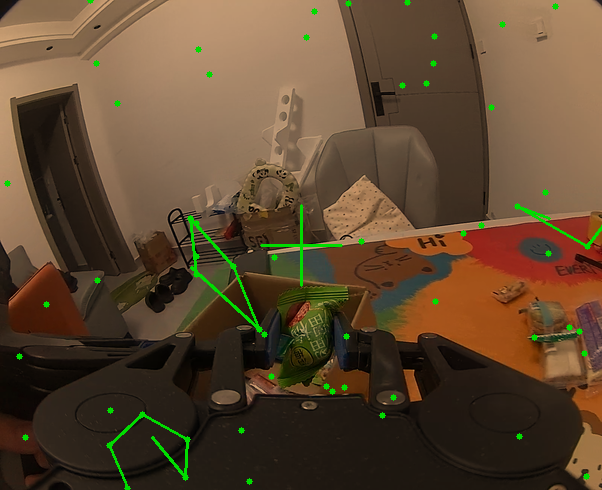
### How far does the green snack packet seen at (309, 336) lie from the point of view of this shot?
around 12.7 cm

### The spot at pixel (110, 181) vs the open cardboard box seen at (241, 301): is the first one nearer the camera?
no

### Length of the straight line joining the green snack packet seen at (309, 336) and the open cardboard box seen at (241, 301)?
around 22.0 cm

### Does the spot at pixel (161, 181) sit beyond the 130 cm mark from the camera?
yes

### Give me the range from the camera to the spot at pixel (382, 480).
around 3.4 cm

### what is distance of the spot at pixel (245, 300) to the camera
around 33.6 cm

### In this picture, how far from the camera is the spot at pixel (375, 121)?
around 174.1 cm

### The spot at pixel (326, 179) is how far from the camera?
around 107.1 cm

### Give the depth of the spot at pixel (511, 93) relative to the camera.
around 109.5 cm

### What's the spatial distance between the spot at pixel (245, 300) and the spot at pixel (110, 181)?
around 275.5 cm

